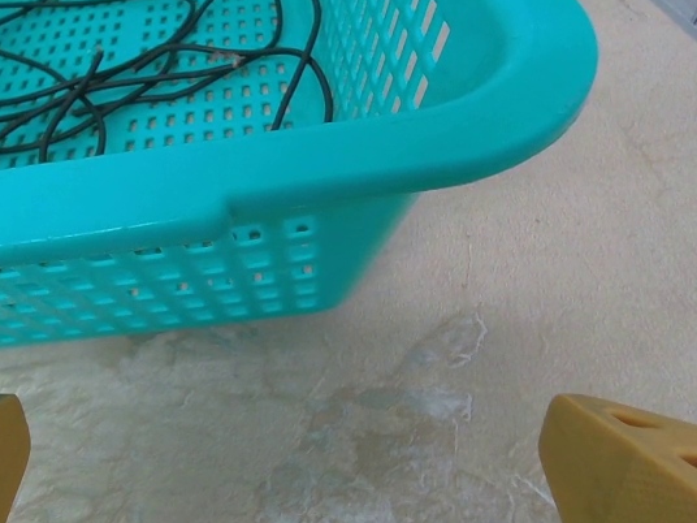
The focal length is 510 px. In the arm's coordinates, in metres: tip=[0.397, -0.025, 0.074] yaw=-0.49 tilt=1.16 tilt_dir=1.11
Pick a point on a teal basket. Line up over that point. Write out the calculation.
Teal basket: at (210, 217)
Going straight down, the gripper lands at: (299, 497)
Error right in the image ≈ -0.007 m
Error up in the image ≈ 0.012 m
Image right, in the arm's axes = (cos(yaw), sin(yaw)) = (cos(-0.49), sin(-0.49)) = (0.882, -0.471)
Image up, in the arm's axes = (-sin(yaw), cos(yaw)) = (0.471, 0.882)
Move = error right · image right + error up · image up = -0.007 · (0.882, -0.471) + 0.012 · (0.471, 0.882) = (-0.001, 0.014) m
New position = tip + move = (0.397, -0.025) + (-0.001, 0.014) = (0.396, -0.011) m
Distance to move = √((-0.001)² + 0.014²) = 0.014 m
Already lined up (within 0.02 m)? 0.014 < 0.02, so yes
